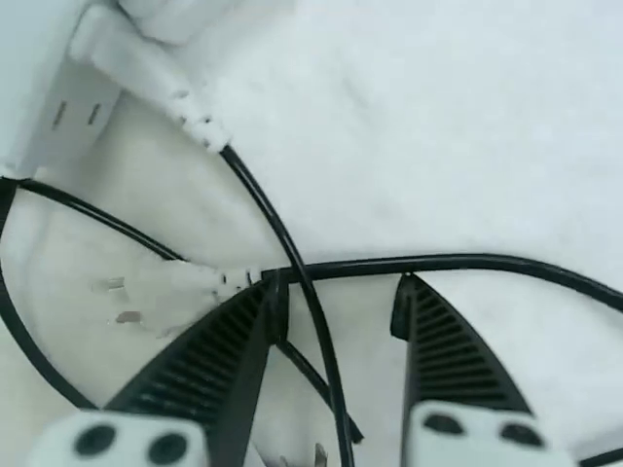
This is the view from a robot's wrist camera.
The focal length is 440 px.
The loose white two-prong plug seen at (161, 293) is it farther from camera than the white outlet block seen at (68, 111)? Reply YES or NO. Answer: YES
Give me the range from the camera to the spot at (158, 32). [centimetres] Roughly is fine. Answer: 10 cm
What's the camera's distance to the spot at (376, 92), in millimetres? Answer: 115 mm
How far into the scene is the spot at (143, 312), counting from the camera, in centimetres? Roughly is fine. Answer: 15 cm
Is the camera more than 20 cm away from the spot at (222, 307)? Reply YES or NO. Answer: NO
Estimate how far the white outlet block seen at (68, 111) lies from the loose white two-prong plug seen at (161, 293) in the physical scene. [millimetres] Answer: 62 mm
